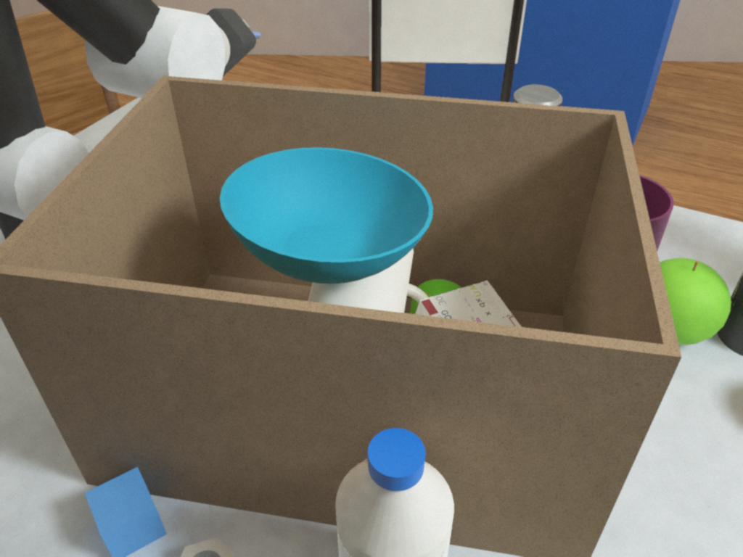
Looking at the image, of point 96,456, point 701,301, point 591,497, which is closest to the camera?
point 591,497

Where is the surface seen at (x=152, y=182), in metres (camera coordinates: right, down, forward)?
(-0.182, -0.080, 0.554)

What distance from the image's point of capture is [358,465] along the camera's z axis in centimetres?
38.6

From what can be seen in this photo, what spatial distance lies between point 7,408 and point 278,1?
3.100 m

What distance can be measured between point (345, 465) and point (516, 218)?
0.903 feet

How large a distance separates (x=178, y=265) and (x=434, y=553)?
374 millimetres

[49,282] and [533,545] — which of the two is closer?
[49,282]

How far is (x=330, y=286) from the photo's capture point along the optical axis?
0.501 m

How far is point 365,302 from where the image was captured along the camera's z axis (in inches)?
19.25

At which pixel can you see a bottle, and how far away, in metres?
[394, 502], 0.348 metres

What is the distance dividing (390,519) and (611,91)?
2.521 metres

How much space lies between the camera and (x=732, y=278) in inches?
27.58

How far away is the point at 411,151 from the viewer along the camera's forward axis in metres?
0.564

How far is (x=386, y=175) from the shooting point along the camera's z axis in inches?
20.65

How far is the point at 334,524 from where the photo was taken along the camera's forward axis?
0.491 metres

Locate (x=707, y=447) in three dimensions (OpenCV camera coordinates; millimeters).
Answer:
(275, 139, 543)

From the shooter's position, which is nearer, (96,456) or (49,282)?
(49,282)

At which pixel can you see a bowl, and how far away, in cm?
(326, 212), 53.3 cm

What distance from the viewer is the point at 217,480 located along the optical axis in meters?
0.480
